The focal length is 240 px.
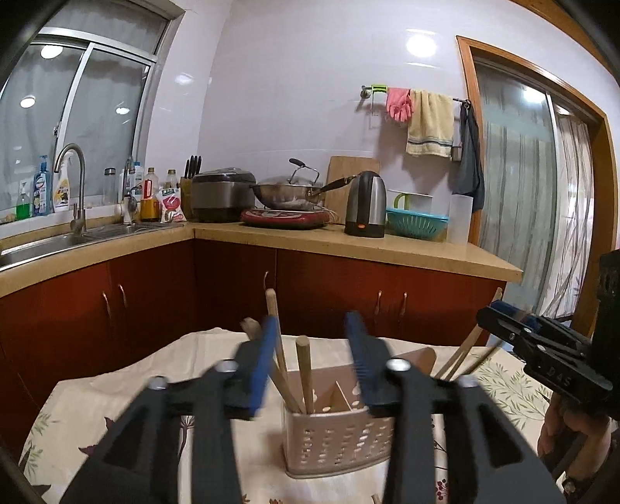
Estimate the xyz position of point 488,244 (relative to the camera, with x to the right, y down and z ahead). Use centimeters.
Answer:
(113.3, -10.4, 120.9)

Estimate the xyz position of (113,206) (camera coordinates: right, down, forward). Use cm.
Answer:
(-97.7, -26.8, 84.7)

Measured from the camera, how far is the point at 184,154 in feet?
4.20

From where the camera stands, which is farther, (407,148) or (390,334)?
(407,148)

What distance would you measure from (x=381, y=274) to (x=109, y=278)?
772mm

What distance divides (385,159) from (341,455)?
1.19 m

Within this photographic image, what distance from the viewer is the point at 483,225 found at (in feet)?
3.93

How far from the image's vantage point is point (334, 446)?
18.2 cm

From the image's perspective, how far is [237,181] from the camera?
0.95 metres

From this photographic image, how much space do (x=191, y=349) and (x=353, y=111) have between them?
125.9 centimetres

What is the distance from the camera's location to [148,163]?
3.397 ft

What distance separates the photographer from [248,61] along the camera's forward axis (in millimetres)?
1141

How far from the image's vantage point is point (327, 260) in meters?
0.69

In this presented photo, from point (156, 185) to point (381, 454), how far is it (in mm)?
1281

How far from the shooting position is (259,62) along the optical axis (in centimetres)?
112.7

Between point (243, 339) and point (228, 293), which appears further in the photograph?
point (228, 293)

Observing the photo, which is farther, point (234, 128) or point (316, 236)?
point (234, 128)

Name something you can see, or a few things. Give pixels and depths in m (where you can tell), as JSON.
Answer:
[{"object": "floral cloth", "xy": [97, 403]}, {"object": "beige perforated utensil holder", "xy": [333, 438], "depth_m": 0.177}]
